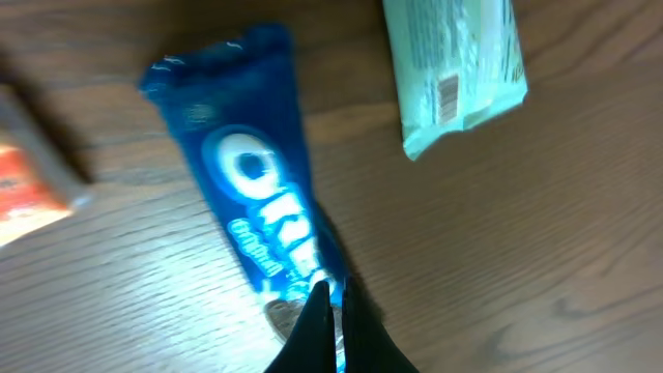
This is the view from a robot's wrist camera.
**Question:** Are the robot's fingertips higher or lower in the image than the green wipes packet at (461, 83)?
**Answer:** lower

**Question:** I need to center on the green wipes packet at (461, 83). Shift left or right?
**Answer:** right

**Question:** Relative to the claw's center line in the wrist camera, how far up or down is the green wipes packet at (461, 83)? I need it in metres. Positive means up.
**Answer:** 0.048

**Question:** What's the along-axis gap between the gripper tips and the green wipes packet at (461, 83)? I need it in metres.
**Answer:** 0.102

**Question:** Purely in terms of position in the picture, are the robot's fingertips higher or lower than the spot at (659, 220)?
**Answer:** lower

